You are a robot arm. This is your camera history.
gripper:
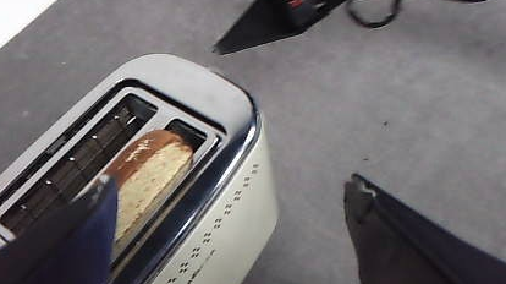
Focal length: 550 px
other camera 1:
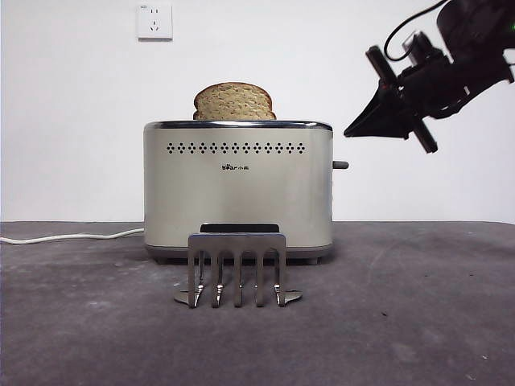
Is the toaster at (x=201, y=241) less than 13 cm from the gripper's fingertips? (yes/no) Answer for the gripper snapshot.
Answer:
no
